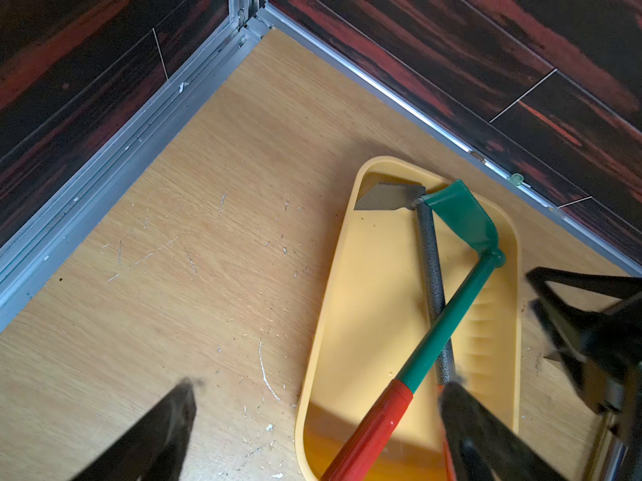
Q1. Do you think the spot at pixel (478, 172) or the spot at pixel (126, 206) is closer to the camera?
A1. The spot at pixel (126, 206).

Q2. Please report the distance between the lens and the spot at pixel (628, 64).
A2. ~32.8 cm.

Q3. What is the direct line distance between the spot at pixel (42, 136) and the spot at pixel (628, 64)?
A3. ~67.2 cm.

Q4. Along the viewing direction, how far away is the spot at pixel (395, 285)?
A4. ~38.4 cm.

Q5. Which of the spot at pixel (42, 136) and the spot at pixel (454, 22) is at the greater distance from the camera?
A5. The spot at pixel (454, 22).

Q6. What's the distance to the spot at pixel (613, 112) from the camera position?
A6. ~37.5 cm.

Q7. Q: distance between the spot at pixel (454, 22) and the spot at pixel (478, 172)?
A7. ~22.3 cm.

